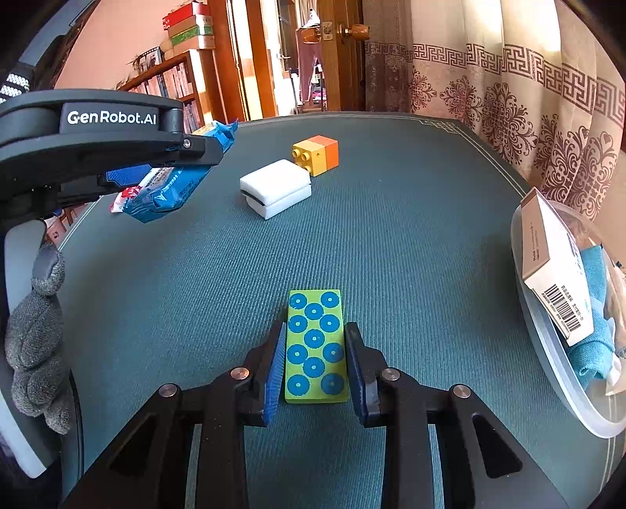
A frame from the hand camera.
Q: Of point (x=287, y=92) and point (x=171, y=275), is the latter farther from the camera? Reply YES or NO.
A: NO.
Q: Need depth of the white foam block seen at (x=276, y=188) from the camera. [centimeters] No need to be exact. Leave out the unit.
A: 19
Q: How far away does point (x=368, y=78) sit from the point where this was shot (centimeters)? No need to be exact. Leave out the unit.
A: 66
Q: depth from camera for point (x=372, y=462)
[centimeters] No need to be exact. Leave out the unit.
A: 8
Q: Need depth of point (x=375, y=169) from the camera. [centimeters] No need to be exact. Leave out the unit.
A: 25
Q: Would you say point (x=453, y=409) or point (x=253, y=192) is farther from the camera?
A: point (x=253, y=192)
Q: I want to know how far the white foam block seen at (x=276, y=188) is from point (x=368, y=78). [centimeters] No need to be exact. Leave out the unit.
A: 80
